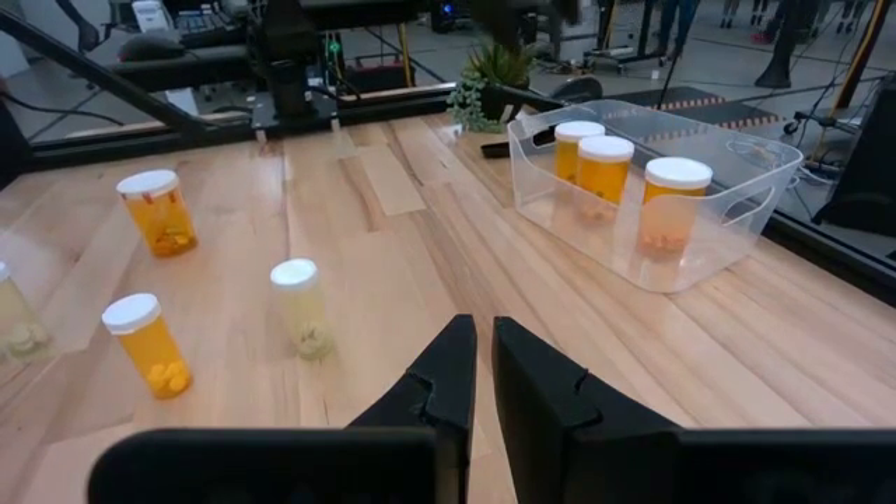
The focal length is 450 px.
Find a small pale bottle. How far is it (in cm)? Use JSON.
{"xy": [294, 273], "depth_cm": 27.0}
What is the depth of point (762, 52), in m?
4.41
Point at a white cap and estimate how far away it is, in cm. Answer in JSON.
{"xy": [682, 174], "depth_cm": 33.4}
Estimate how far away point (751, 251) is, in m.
0.37
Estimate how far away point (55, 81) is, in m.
3.12
